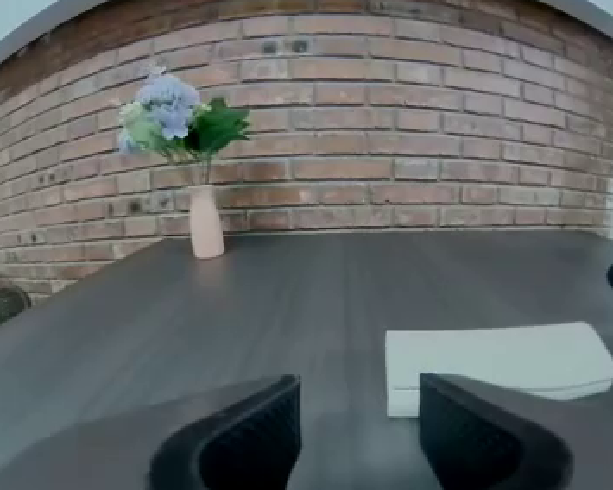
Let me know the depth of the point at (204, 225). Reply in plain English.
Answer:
The depth is 46.6 cm.
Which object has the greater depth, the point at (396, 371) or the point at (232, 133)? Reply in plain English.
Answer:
That's the point at (232, 133).
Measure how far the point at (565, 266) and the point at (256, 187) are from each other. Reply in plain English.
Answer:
65.7 cm or so.
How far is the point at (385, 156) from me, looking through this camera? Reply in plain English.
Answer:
It's 57.2 cm away.
